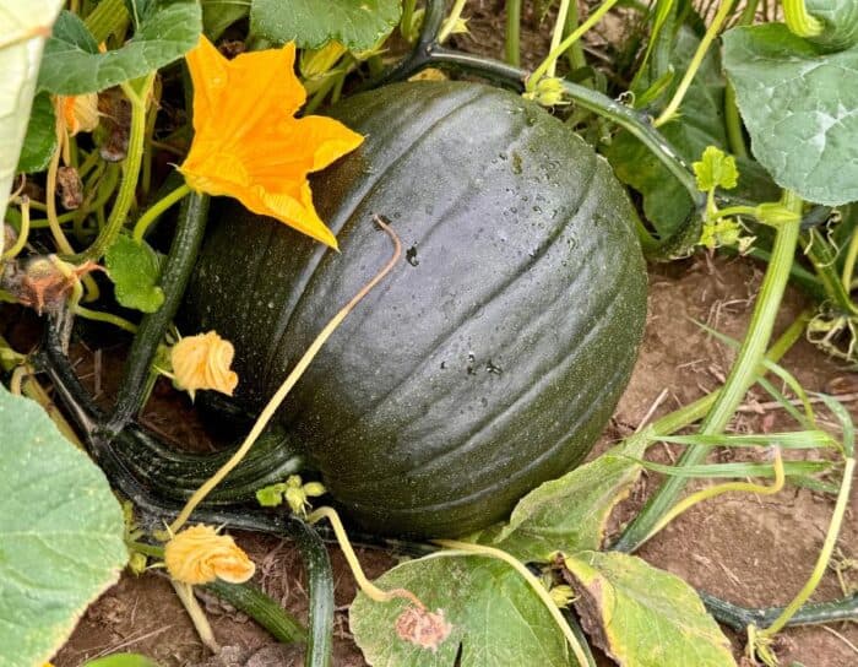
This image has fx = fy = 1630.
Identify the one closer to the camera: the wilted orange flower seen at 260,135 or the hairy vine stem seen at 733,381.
The nearer one is the wilted orange flower.
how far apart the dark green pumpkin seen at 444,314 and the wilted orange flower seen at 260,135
Somewhere around 15.8 centimetres.
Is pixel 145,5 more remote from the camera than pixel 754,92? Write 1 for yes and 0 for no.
0
